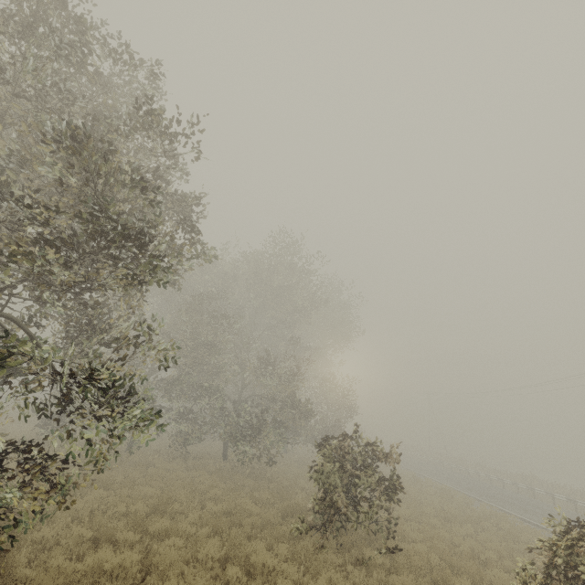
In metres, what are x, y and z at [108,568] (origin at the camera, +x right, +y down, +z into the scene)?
(-3.83, 5.73, 6.08)

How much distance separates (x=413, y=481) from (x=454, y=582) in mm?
18558

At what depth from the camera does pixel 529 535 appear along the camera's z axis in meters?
13.5

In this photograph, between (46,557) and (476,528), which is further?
(476,528)

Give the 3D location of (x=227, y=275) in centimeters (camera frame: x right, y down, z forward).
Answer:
(-491, -127, 2195)

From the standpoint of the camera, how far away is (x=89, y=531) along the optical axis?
26.2 feet

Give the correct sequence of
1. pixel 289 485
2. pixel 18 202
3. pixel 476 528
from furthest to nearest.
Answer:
pixel 289 485, pixel 476 528, pixel 18 202

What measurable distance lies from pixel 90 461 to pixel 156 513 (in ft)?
17.2

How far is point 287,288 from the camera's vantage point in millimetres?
21922

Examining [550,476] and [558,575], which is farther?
[550,476]

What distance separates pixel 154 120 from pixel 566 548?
11999mm

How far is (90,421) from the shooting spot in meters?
4.17

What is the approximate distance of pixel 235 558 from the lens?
8.13m

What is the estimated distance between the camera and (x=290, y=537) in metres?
9.74

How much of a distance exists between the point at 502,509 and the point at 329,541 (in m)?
17.1

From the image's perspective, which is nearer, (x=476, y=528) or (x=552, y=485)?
(x=476, y=528)

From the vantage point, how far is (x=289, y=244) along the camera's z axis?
22.0 metres

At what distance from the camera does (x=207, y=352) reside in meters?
17.9

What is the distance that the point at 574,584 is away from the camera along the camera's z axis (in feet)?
19.0

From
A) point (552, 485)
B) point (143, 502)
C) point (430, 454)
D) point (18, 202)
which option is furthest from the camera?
point (430, 454)

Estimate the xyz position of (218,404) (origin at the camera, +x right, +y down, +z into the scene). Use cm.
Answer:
(-431, 656, 1712)

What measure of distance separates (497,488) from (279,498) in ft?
85.7
